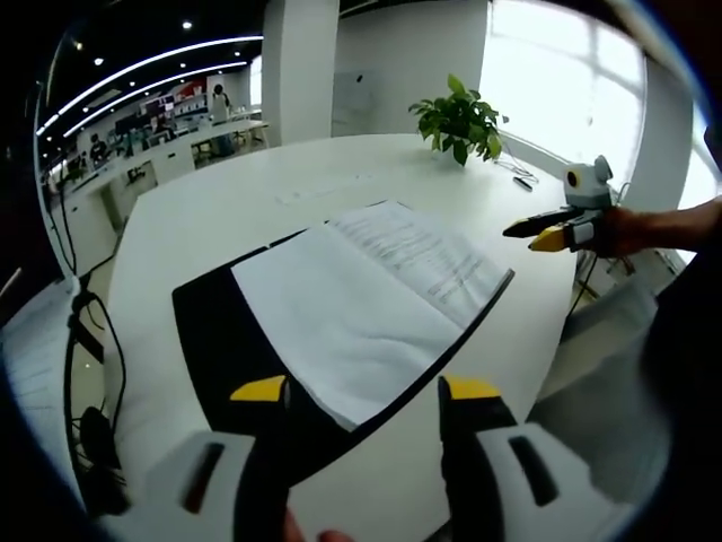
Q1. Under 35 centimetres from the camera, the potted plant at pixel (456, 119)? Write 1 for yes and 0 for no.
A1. 0

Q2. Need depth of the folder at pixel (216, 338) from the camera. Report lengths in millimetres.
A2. 244

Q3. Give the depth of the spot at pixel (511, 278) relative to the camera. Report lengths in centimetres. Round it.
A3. 36

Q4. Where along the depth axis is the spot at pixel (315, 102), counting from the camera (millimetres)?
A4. 2336

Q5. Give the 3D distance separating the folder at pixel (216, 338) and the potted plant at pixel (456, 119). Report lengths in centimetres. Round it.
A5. 98

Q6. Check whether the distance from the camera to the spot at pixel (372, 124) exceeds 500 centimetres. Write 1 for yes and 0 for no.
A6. 0

